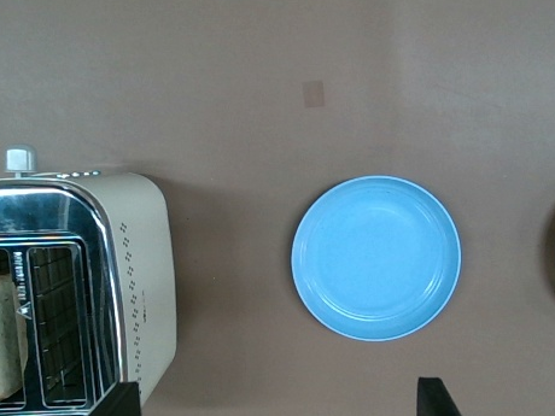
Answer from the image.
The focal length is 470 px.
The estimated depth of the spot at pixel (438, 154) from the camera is 54.2cm.
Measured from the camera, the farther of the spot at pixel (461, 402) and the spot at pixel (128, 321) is the spot at pixel (461, 402).
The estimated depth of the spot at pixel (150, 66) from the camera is 54.8cm.
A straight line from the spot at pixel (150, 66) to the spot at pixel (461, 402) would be 56.0cm long.
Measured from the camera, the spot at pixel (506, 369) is 56.8cm away.
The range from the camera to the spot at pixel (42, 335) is 40.9cm.
